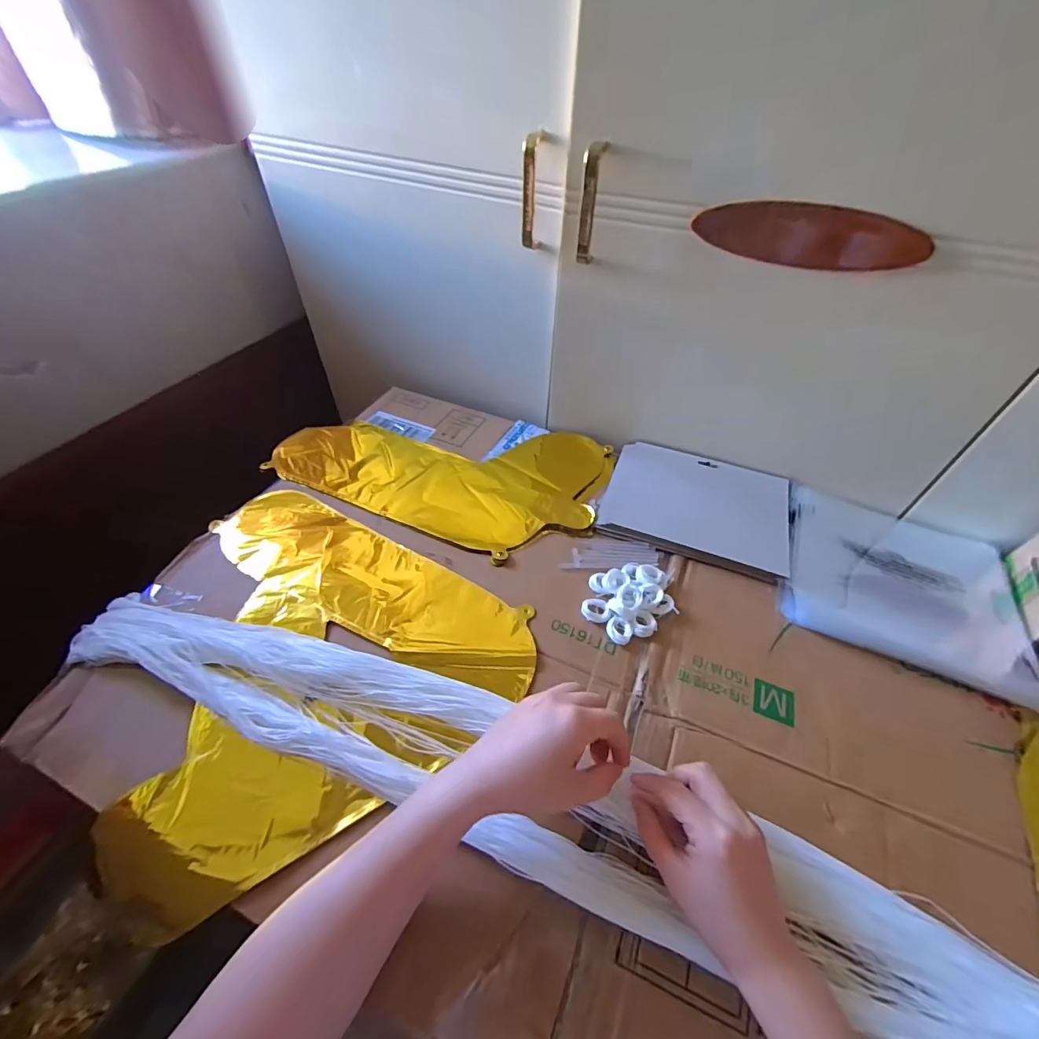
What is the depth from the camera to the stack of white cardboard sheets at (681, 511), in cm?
55.7
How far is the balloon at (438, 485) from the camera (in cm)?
59.9
